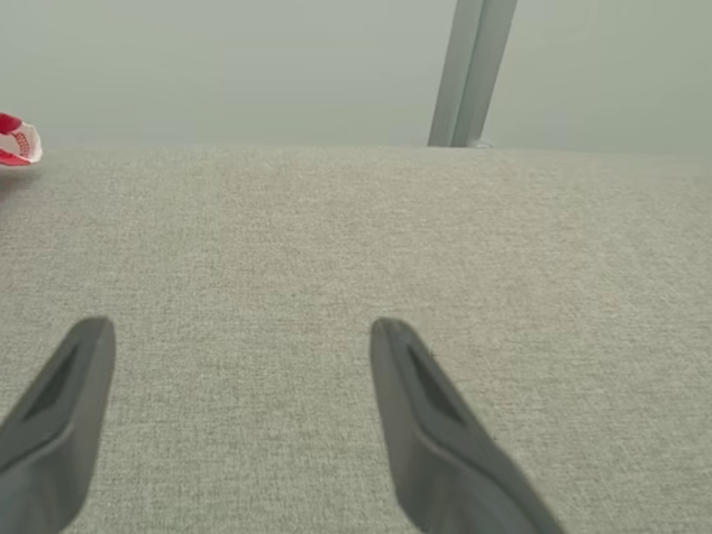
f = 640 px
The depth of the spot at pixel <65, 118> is 72.0 centimetres.
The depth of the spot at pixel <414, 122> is 82.6 centimetres.
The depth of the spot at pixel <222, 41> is 71.9 centimetres.
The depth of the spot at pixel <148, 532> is 19.0 centimetres.
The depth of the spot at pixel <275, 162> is 43.3 centimetres.
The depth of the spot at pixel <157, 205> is 35.7 centimetres.
